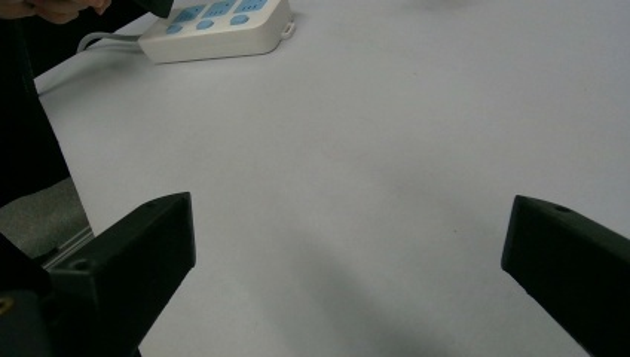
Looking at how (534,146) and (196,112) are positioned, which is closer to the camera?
(534,146)

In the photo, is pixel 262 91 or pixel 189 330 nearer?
pixel 189 330

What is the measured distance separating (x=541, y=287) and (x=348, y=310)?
89mm

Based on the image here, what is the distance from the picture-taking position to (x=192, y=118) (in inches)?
11.07

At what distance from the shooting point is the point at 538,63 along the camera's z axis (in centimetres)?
19.9

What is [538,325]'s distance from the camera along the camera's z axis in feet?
0.41

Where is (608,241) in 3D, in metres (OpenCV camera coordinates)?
(0.059, 0.013, 0.065)

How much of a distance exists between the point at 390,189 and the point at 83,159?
11.03 inches

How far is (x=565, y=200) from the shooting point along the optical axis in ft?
0.49

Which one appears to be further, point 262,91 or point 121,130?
point 121,130

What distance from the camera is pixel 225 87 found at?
0.29 meters

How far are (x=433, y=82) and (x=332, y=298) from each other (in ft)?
0.51

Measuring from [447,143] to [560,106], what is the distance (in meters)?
0.06

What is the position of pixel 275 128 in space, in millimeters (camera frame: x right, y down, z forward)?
(-29, -36, 239)

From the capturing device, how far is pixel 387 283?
151mm

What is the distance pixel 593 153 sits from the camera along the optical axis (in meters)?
0.16

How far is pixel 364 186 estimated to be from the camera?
0.610 ft

